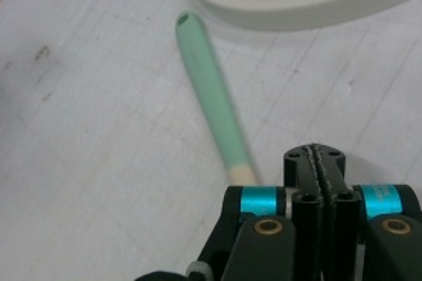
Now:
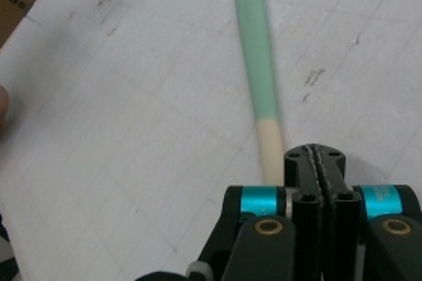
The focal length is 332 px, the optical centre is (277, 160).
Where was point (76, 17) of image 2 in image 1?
[13, 70]
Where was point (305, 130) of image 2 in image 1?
hidden
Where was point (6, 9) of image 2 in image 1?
out of view
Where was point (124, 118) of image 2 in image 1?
[55, 210]
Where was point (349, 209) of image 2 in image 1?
on the gripper
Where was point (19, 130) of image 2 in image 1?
out of view
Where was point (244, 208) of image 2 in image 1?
on the gripper
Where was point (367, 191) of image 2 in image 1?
on the gripper
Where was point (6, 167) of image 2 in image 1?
out of view
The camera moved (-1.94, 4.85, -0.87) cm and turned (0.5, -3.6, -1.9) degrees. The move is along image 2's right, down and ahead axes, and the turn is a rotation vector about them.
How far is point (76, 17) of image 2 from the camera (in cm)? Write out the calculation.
In image 1: (13, 70)
Lens distortion: small
Corrected for the turn = (13, 70) rotated by (-0.5, 3.6, 1.9) degrees = (49, 69)
Disparity in y = 69 - 17 = 52 px
Pixels from centre = 69 - 160 = -91 px
Depth = (focal length * move down - pixels from centre * move ahead) / disparity = (332 * 4.85 - (-91) * (-0.87)) / 52 = (1610.2 - 79.17) / 52 = 1531.03 / 52 = 29.4 cm
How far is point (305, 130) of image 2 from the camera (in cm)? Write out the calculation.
In image 1: hidden, so can't triangulate
Estimated depth: about 12.4 cm
